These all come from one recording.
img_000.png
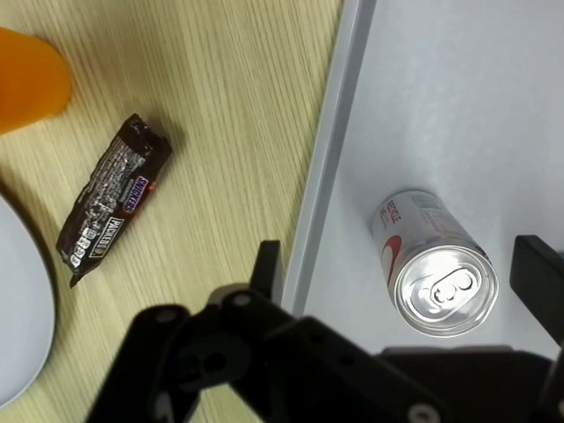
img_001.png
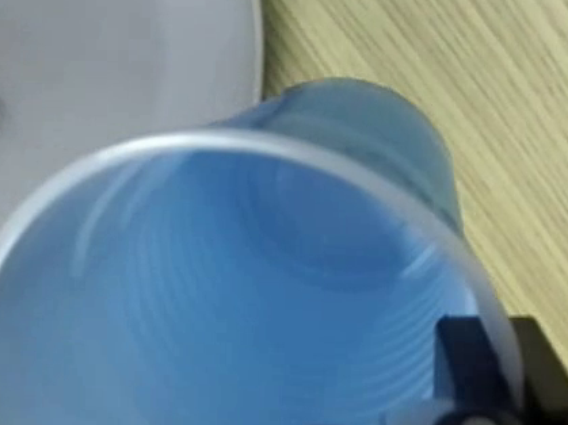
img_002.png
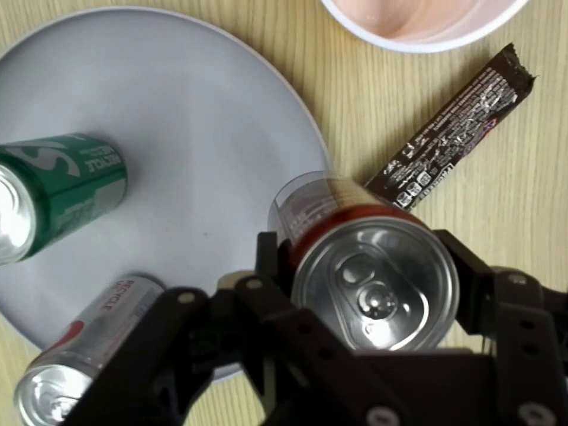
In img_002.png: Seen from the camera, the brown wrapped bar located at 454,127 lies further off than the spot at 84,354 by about 3.4 centimetres.
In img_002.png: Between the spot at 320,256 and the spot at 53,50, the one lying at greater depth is the spot at 53,50.
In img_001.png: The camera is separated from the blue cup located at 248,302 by 24.0 centimetres.
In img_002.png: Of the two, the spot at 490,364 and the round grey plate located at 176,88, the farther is the round grey plate located at 176,88.
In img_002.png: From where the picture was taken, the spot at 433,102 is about 28.0 centimetres away.
